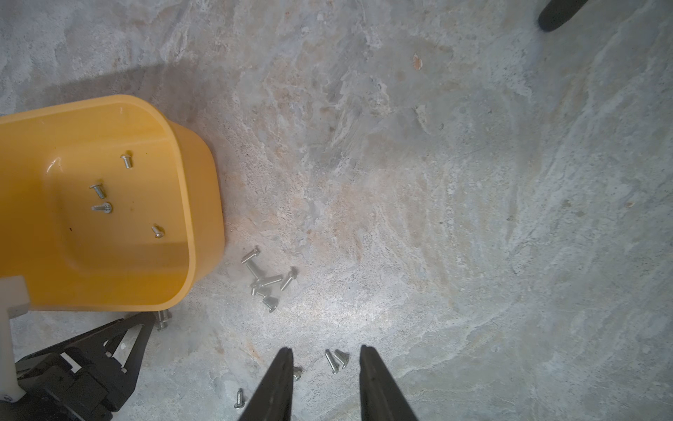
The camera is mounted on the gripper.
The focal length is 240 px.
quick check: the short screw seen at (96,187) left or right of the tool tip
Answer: left
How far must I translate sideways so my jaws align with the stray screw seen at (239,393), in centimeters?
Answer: left by 10.6 centimeters
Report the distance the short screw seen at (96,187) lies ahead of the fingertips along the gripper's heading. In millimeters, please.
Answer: around 191 millimeters
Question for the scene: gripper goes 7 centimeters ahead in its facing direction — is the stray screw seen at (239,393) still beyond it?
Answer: yep
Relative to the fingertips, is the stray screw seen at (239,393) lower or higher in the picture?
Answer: lower
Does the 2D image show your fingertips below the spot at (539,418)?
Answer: nope
